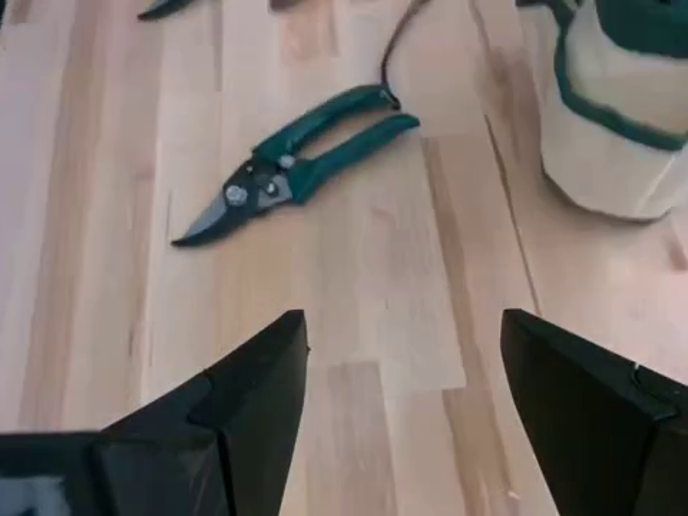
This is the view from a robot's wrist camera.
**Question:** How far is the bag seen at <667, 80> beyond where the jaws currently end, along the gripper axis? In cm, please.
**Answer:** About 9.7 cm.

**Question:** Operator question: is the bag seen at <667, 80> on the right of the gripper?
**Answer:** Yep.

